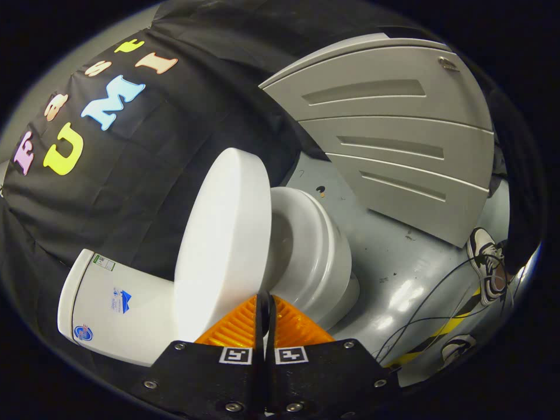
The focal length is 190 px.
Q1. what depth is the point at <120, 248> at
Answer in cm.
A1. 80.7cm

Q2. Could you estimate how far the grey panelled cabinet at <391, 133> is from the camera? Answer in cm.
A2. 22.5cm

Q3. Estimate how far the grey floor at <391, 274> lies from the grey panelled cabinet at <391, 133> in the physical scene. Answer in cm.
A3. 44.1cm

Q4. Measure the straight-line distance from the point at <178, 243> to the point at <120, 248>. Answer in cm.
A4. 40.3cm

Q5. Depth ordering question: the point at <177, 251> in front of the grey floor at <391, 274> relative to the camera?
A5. no

